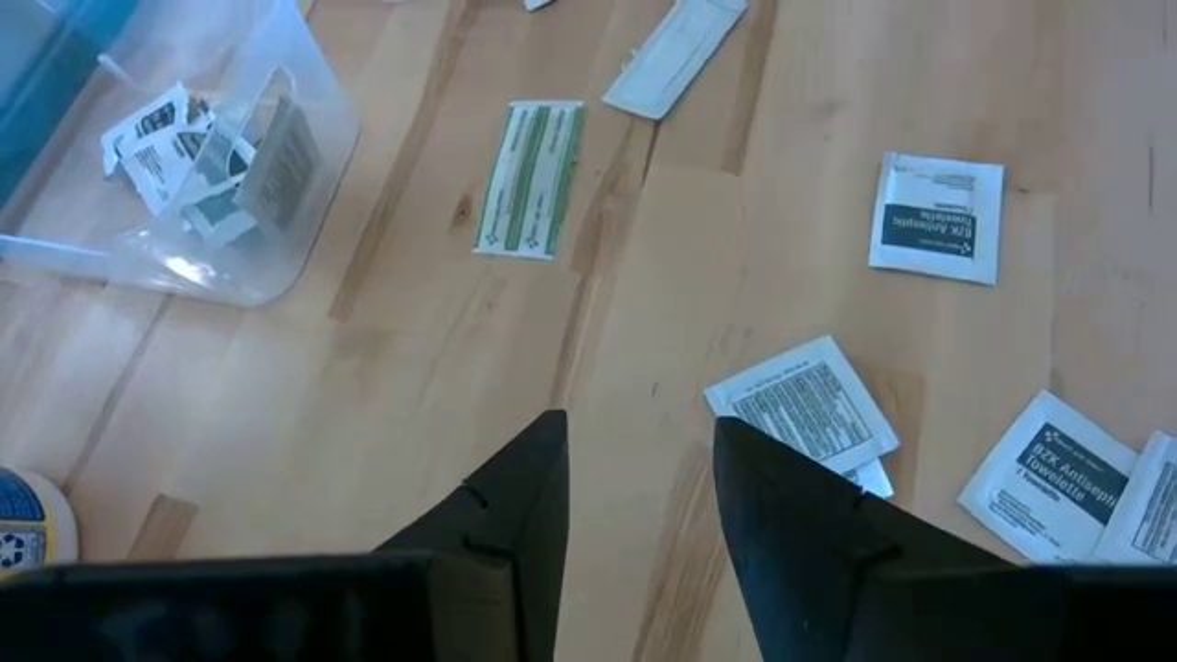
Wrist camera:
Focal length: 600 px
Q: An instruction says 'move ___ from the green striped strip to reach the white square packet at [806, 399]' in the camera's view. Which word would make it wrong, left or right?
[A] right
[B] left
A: B
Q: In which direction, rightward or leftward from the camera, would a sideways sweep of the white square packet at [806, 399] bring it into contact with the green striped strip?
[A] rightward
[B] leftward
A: B
